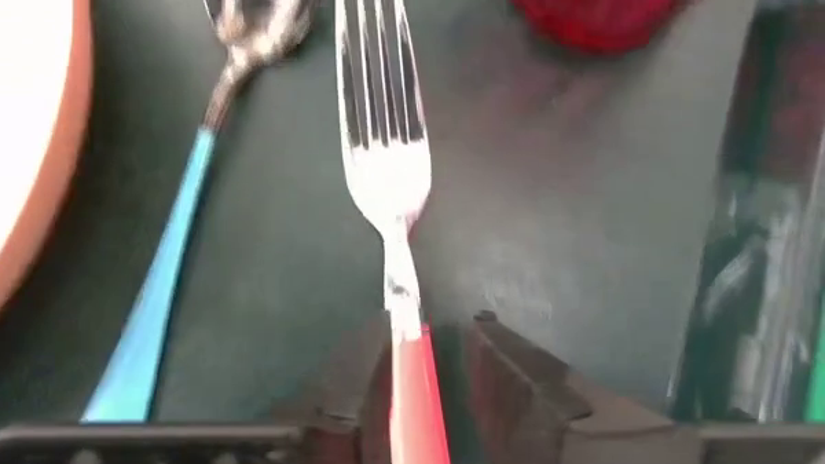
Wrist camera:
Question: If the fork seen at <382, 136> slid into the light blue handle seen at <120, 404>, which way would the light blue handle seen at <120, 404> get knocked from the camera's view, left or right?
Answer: left

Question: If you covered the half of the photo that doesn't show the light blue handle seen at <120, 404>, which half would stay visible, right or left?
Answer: left

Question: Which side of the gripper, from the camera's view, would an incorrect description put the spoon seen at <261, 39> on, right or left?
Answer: right

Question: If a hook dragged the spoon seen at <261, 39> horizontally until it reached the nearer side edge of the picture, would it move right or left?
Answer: left

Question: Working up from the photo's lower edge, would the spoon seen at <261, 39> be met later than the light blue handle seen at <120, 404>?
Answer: yes

